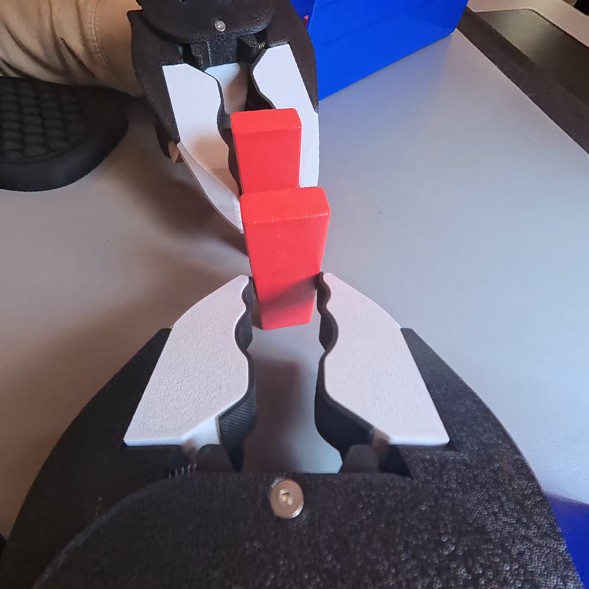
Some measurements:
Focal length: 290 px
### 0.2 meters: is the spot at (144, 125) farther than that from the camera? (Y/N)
Y

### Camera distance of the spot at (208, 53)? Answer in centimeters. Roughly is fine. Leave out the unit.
16

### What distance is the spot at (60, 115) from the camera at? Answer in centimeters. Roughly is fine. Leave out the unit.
24

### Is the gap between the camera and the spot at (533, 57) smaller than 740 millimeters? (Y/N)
Y

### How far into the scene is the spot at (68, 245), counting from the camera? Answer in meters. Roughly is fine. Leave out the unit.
0.20

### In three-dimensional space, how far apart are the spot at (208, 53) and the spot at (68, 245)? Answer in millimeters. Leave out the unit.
155

